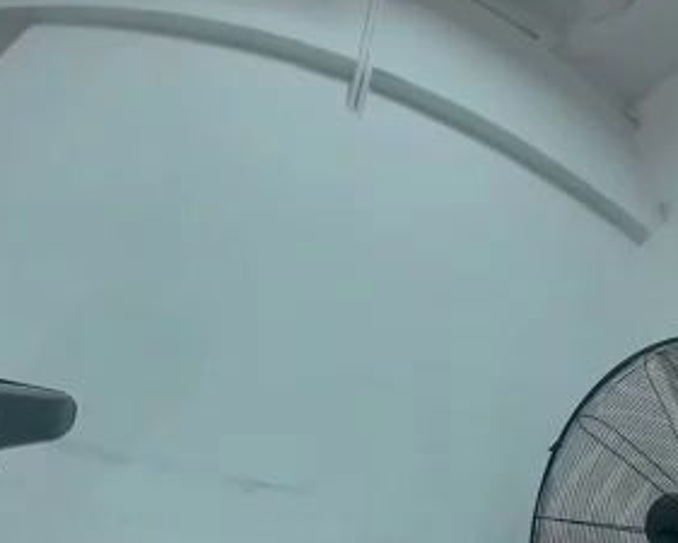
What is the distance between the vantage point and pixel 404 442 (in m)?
0.633

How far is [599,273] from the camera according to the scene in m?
1.099

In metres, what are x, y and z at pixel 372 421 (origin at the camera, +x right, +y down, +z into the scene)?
(0.065, 0.276, 0.637)

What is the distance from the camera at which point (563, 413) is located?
31.05 inches

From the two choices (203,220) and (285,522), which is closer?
(285,522)

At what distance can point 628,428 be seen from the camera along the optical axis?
0.534 metres

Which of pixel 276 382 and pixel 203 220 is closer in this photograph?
pixel 276 382

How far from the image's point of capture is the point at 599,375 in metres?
0.894

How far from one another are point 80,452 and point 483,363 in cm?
82.4

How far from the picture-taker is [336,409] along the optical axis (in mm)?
628

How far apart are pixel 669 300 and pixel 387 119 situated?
4.038ft

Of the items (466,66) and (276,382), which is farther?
(466,66)

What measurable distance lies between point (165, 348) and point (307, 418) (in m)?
0.283

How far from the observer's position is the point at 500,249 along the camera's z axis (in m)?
0.965

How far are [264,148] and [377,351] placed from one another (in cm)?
53.8

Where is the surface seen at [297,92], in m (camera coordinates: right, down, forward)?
(-0.108, -0.489, 1.004)

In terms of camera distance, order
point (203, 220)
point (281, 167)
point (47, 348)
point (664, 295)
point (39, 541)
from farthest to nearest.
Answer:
point (664, 295) → point (281, 167) → point (203, 220) → point (47, 348) → point (39, 541)

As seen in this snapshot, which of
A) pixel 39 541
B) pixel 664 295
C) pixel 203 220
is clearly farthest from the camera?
pixel 664 295

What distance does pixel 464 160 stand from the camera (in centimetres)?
108.9

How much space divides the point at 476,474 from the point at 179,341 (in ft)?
2.125

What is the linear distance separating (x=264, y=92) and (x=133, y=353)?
739mm

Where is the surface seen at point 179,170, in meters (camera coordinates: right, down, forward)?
(-0.338, -0.231, 0.780)

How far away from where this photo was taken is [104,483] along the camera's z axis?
45.2 cm
